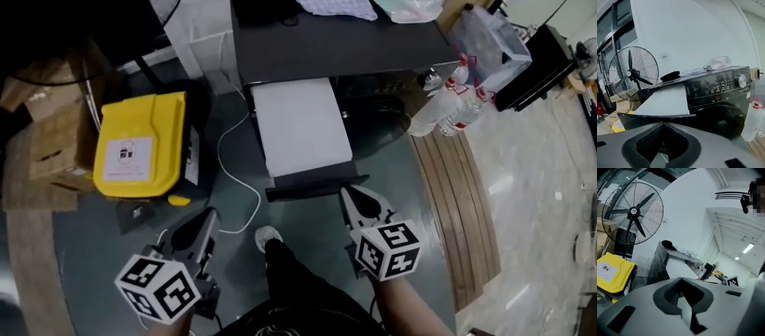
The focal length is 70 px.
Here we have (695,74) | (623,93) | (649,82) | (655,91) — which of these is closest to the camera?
(655,91)

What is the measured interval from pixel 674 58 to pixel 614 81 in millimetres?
1988

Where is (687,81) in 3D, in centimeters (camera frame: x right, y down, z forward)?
(2.9, -1.1, 31.0)

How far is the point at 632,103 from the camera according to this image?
3.296ft

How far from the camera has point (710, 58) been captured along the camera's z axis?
3.405 ft

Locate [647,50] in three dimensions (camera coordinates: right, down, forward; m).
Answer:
(-0.556, -0.623, 1.014)

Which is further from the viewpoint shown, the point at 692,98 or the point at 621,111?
the point at 621,111

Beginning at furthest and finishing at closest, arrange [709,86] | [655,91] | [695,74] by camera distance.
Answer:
[695,74]
[655,91]
[709,86]

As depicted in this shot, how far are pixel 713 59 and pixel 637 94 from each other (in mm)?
1492

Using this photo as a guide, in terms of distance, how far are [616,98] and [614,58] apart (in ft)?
4.266

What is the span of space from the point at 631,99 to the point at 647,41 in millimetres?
1168

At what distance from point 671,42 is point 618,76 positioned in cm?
172.8

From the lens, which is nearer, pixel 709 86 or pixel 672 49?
pixel 709 86

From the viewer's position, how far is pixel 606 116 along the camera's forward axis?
1.356 meters

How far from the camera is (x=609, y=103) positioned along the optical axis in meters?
1.471

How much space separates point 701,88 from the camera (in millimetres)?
308

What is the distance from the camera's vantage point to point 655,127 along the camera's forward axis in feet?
0.253

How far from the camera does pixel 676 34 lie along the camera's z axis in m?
0.975

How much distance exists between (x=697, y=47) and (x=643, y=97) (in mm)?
1193

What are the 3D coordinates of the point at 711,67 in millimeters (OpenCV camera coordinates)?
(211, -116, 457)

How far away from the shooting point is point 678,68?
1.073m

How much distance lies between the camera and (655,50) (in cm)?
101.9

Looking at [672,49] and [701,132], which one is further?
[672,49]
